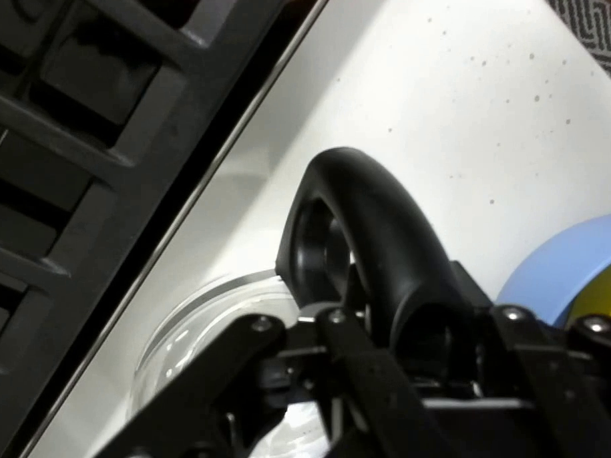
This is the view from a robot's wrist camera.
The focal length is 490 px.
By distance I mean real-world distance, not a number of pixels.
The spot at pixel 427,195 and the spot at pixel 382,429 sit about 19.4cm from each other.
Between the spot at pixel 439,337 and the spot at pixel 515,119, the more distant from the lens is the spot at pixel 515,119.
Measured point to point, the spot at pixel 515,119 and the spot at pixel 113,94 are 19.6cm apart.
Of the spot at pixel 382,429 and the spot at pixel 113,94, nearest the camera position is the spot at pixel 382,429.
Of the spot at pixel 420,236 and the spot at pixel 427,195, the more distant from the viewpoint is the spot at pixel 427,195.
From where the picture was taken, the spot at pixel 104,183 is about 18.7cm away.
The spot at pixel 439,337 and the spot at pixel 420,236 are 2.9cm apart.
